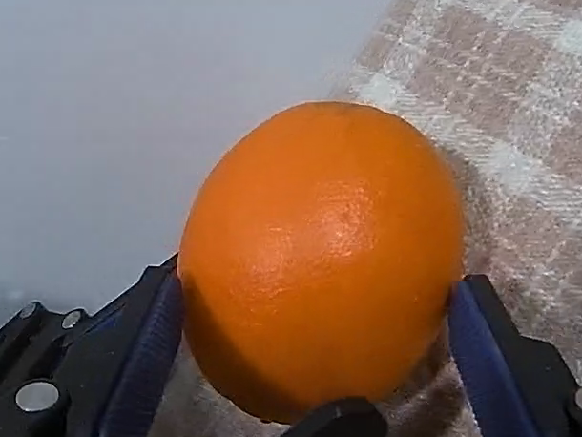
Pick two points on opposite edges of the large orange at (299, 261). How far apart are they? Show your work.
Actual span: about 5.7 cm
Endpoints: (178, 261), (461, 261)
Span in pixels = 461 - 178 = 283 px
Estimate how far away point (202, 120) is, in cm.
16.9
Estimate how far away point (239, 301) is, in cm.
10.5
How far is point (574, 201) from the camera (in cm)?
11.3
